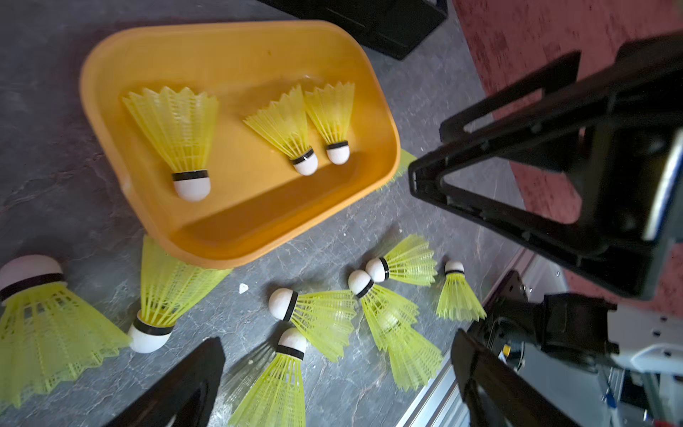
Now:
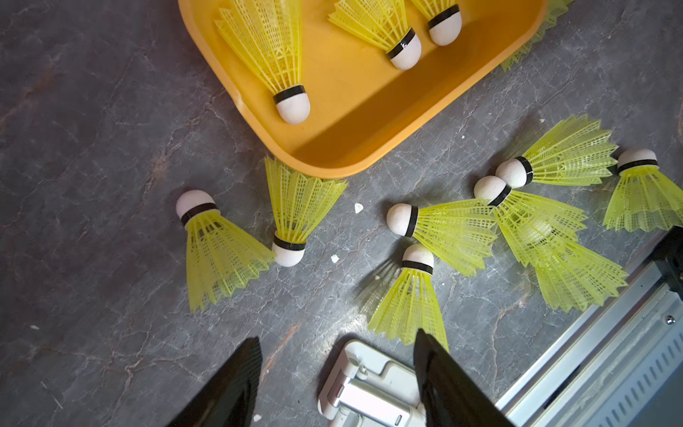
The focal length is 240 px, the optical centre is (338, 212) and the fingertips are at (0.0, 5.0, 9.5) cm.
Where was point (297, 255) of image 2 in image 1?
[159, 340]
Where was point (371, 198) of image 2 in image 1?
[258, 280]
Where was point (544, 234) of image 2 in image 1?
[391, 325]
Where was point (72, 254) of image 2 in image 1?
out of view
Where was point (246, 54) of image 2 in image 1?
[150, 134]
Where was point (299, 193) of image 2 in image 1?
[176, 276]
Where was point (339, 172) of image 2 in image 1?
[222, 264]
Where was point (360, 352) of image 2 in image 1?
out of view
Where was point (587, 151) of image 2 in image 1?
[421, 262]
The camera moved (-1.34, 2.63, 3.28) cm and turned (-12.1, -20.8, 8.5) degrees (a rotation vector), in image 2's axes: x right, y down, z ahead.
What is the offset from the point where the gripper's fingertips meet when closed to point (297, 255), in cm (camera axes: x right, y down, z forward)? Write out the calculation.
In image 1: (159, 340)
Lens distortion: small, but non-square pixels can throw off triangulation
Estimated depth ≈ 19.1 cm
Right of the camera = (x − centre x) × depth ÷ focal length = (297 − 338) × 19.1 ÷ 240 = -3.3 cm
Down from the camera = (y − centre y) × depth ÷ focal length = (255 − 212) × 19.1 ÷ 240 = 3.4 cm
From the fingertips = (right, down, depth) − fingertips = (-3.3, 3.4, 19.1) − (0.0, 5.0, 9.5) = (-3.3, -1.6, 9.6) cm
Between the fingers? no
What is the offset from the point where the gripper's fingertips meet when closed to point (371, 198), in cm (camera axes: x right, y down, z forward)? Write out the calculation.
In image 1: (258, 280)
Lens distortion: small, but non-square pixels can throw off triangulation
Estimated depth ≈ 22.5 cm
Right of the camera ≈ 3.2 cm
Down from the camera ≈ -1.2 cm
From the fingertips = (right, down, depth) − fingertips = (3.2, -1.2, 22.5) − (0.0, 5.0, 9.5) = (3.2, -6.2, 13.0) cm
Between the fingers? no
